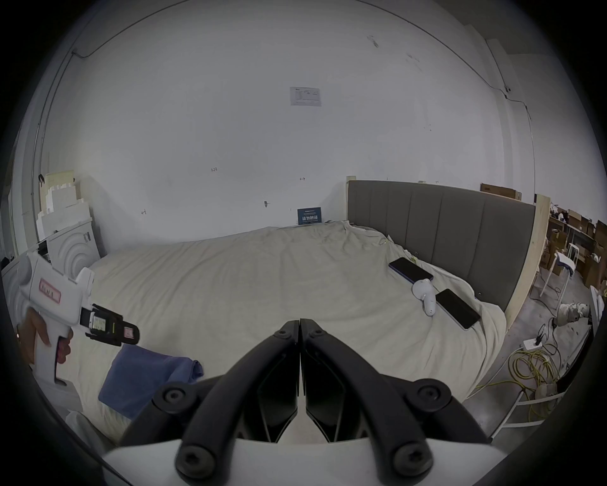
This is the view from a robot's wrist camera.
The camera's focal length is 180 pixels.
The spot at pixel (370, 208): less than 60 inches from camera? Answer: yes
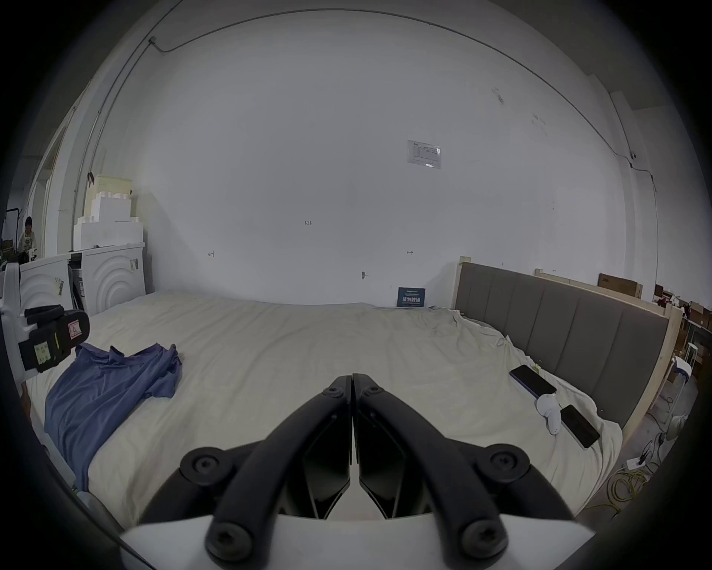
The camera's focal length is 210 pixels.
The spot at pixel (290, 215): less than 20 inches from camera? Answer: no
